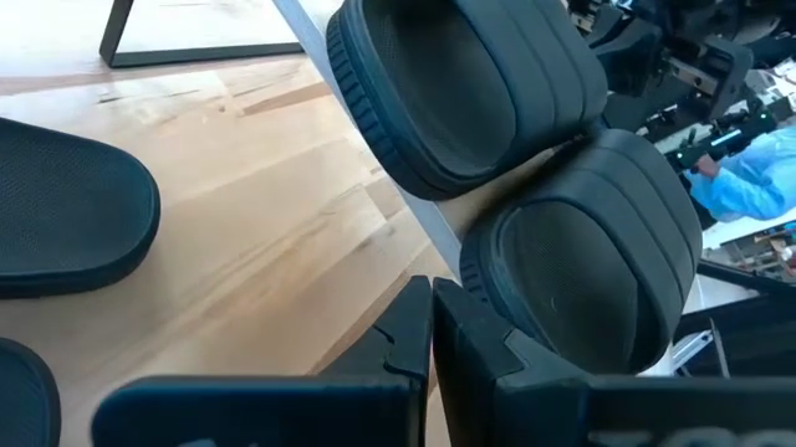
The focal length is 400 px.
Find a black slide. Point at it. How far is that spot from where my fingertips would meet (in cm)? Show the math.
Where the fingertips would meet: pixel (438, 297), depth ≈ 11.0 cm
Black slide: pixel (78, 190), depth ≈ 19.2 cm
Forward = object depth - fingertip depth = 19.2 - 11.0 = 8.2 cm
Right of the fingertips ≈ -16.5 cm
Down from the fingertips ≈ -3.7 cm
Straight-line distance = √(forward² + right² + down²) = √(8.2² + (-16.5)² + (-3.7)²) = 18.8 cm
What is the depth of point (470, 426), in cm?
7.1
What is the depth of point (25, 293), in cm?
17.6
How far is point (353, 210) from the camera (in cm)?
35.5
